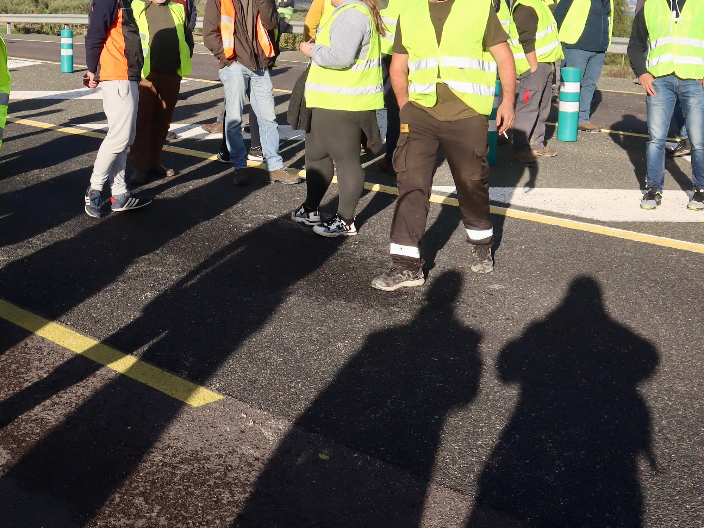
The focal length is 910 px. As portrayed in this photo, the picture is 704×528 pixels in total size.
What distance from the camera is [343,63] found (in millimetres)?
5970

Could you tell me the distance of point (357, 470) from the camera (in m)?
3.42

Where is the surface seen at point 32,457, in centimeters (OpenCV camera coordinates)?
(-119, 73, 332)

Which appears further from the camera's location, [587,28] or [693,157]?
[587,28]

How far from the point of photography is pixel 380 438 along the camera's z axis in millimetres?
3658

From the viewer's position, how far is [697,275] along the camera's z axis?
5.93 metres

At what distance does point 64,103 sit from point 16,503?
32.5 ft

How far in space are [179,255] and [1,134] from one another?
1854 millimetres

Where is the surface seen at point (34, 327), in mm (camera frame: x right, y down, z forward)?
(-1641, 335, 4564)

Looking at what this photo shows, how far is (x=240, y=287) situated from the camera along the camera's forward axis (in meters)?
5.32

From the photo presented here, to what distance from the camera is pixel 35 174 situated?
793cm

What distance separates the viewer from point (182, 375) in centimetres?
410

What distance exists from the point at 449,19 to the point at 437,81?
37 cm

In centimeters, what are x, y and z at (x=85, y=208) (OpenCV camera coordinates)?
(-209, -43, 690)

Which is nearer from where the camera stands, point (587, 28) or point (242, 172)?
point (242, 172)

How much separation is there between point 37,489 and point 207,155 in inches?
252

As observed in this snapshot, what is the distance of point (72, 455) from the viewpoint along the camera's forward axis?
3357mm

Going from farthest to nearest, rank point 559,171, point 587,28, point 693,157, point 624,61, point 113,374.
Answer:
point 624,61
point 587,28
point 559,171
point 693,157
point 113,374

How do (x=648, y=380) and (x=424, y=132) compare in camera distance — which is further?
(x=424, y=132)

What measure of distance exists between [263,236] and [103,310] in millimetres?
1771

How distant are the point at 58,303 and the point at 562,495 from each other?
2.86m

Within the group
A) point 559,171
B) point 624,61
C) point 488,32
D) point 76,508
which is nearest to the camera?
point 76,508

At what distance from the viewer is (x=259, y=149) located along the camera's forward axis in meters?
9.05
